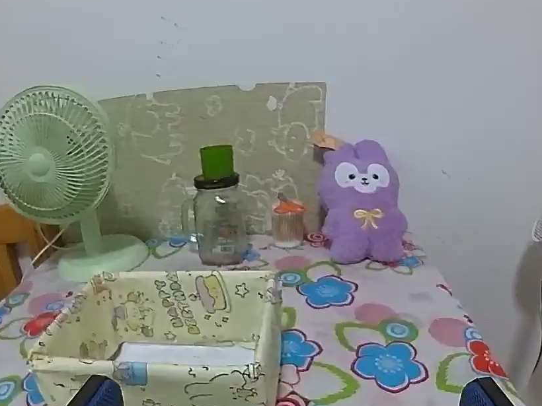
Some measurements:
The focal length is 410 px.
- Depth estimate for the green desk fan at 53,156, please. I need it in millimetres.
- 487 mm
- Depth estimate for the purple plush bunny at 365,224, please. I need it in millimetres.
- 626 mm
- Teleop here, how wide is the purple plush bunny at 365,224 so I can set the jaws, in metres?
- 0.119 m
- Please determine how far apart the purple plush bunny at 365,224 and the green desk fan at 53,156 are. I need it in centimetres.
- 47.8 cm
